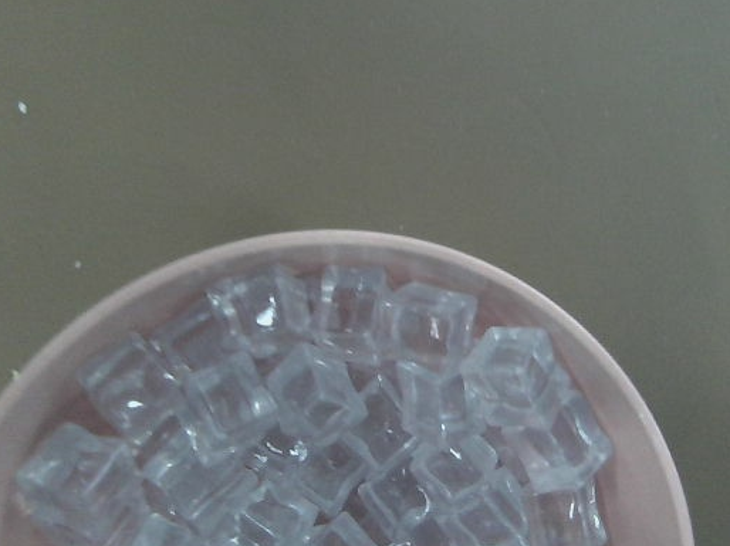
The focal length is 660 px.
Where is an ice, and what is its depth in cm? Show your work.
Location: (80, 484)
Edge pixels: (40, 445), (131, 535)
Size in the image = sqrt((131 - 40)**2 + (535 - 445)**2) = 128 px
Real size ~ 3.7 cm
Depth = focal length * real size / size in the image = 660 * 3.7 / 128 = 19.1 cm
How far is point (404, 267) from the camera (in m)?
0.190
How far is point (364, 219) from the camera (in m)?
0.268
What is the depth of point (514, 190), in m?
0.278
